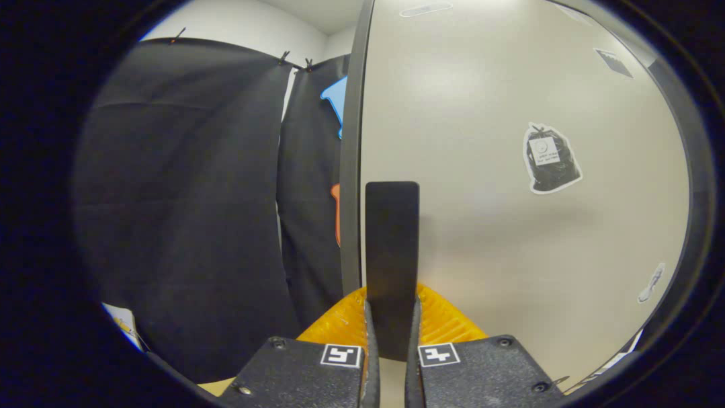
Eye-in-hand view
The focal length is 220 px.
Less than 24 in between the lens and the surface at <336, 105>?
no

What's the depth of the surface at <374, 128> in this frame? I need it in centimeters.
14.9

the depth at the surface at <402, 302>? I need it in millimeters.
109

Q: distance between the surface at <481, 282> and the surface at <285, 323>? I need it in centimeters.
100.8

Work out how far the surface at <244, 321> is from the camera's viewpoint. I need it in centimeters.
67.5

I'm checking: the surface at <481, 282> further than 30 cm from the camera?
no

